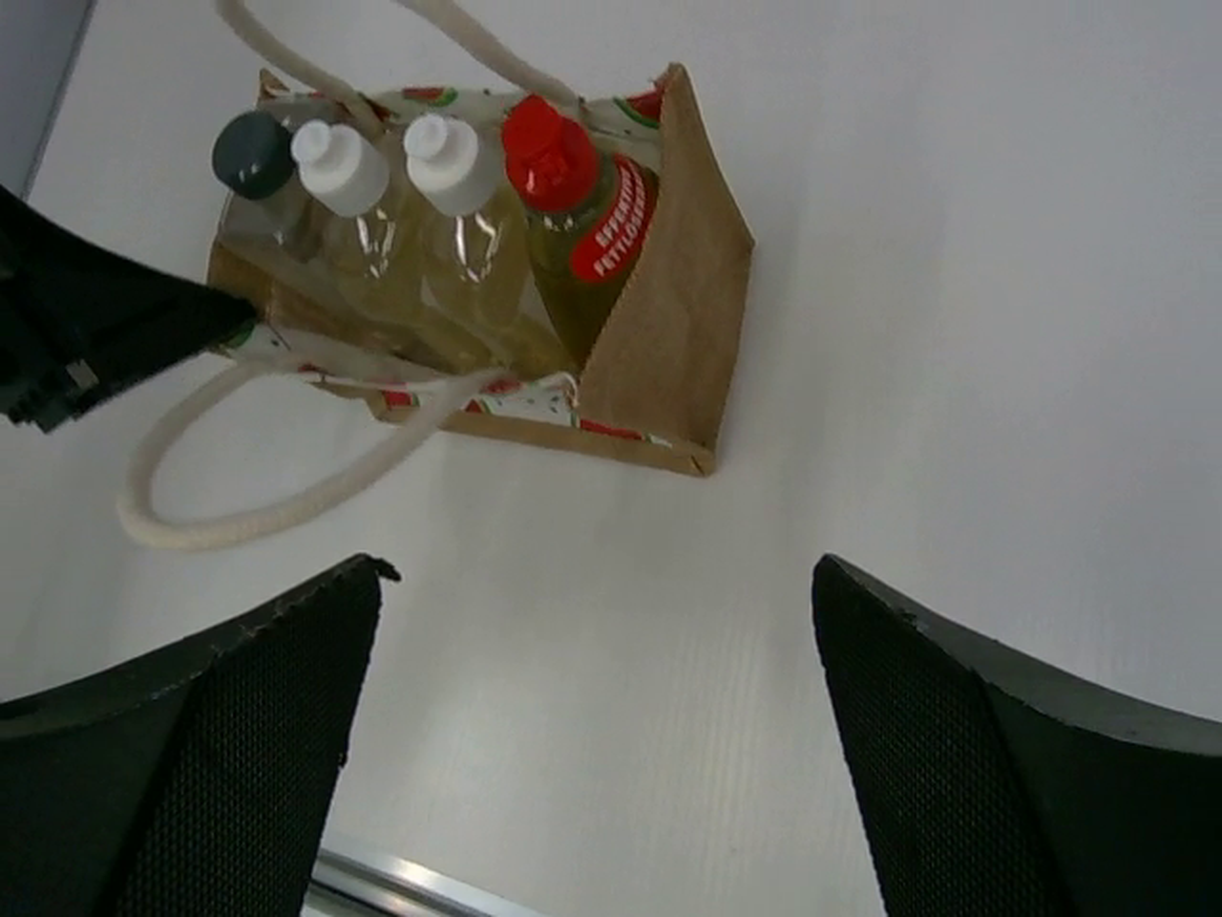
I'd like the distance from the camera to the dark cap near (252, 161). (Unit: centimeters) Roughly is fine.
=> The dark cap near (252, 161) sits about 30 cm away.
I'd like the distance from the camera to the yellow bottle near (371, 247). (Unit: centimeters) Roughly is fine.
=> The yellow bottle near (371, 247) sits about 31 cm away.
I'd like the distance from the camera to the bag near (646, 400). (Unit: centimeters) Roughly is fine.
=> The bag near (646, 400) sits about 31 cm away.
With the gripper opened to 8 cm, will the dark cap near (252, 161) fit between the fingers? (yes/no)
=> Yes.
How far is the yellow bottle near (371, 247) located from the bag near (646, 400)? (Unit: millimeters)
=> That's roughly 132 mm.
